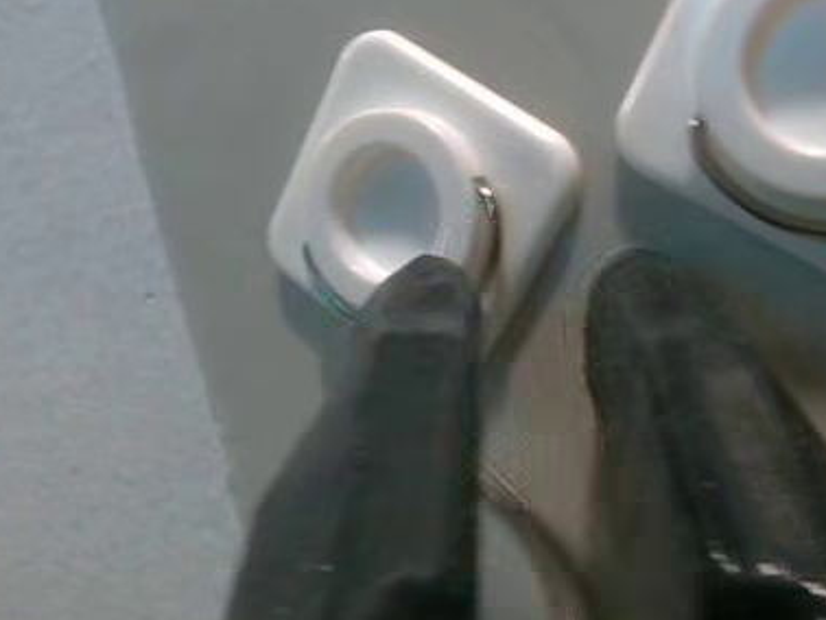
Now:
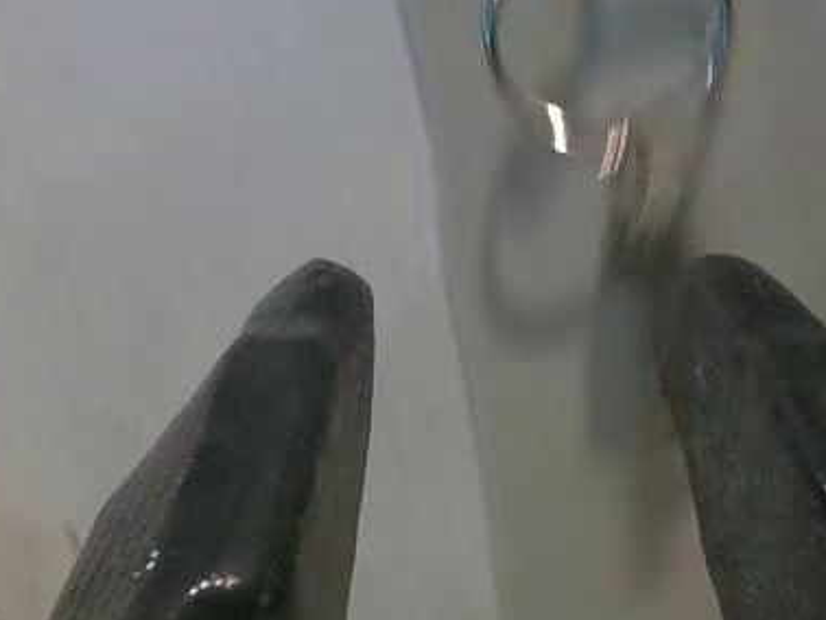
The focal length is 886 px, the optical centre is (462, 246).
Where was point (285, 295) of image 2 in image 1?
on the gripper
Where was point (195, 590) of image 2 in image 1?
on the gripper
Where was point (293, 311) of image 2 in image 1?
on the gripper
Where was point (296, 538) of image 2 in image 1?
on the gripper
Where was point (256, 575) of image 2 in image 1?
on the gripper
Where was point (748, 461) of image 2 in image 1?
on the gripper
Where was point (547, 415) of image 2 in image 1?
out of view
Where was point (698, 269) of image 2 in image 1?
on the gripper
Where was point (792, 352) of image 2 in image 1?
on the gripper
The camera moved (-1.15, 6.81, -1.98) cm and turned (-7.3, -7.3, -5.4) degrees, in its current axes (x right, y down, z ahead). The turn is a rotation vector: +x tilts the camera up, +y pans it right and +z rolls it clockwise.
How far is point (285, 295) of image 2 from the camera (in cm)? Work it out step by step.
Match in image 1: it moves with the camera, so can't triangulate
Depth by eye ≈ 8.9 cm
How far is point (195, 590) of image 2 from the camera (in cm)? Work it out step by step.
Match in image 1: it moves with the camera, so can't triangulate
Depth by eye ≈ 5.8 cm
